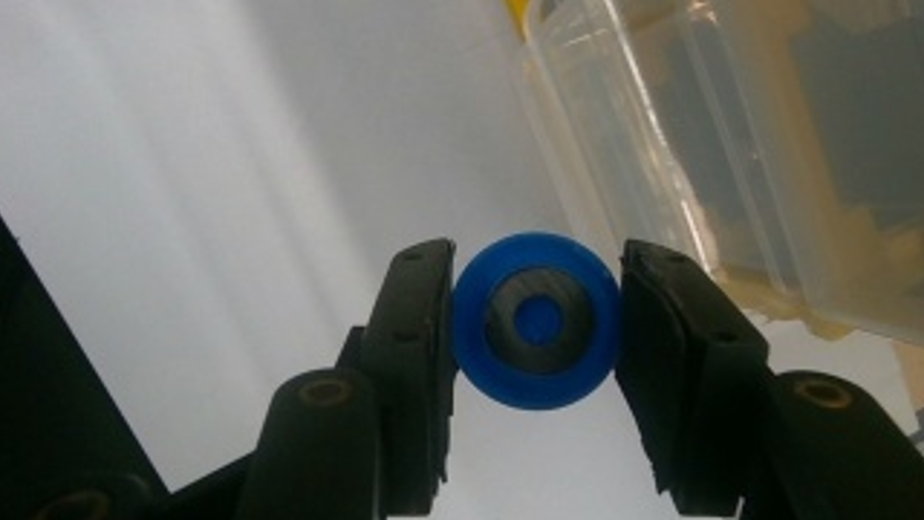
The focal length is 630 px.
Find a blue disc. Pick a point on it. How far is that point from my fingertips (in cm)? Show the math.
Where the fingertips would meet: at (536, 313), depth: about 11.2 cm
Blue disc: at (535, 293), depth: about 9.1 cm
Ahead = object depth - fingertip depth = 9.1 - 11.2 = -2.1 cm
Right of the fingertips: about -0.2 cm
Down from the fingertips: about -0.4 cm
Distance = sqrt(ahead^2 + right^2 + down^2) = sqrt((-2.1)^2 + (-0.2)^2 + (-0.4)^2) = 2.1 cm
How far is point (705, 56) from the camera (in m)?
0.222
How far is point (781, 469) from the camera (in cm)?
6.5
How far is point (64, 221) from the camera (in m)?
0.355
